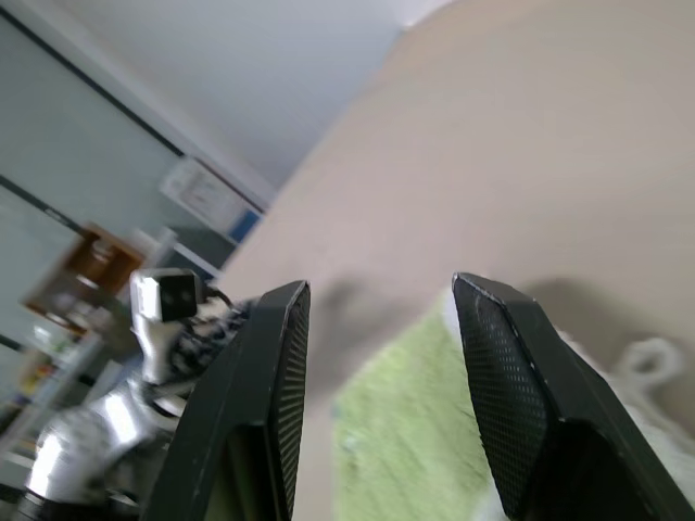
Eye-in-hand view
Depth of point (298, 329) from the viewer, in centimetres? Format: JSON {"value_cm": 8}
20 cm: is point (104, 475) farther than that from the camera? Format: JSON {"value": true}
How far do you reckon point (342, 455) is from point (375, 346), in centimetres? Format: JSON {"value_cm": 8}
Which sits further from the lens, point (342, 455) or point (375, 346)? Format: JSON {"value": "point (375, 346)"}
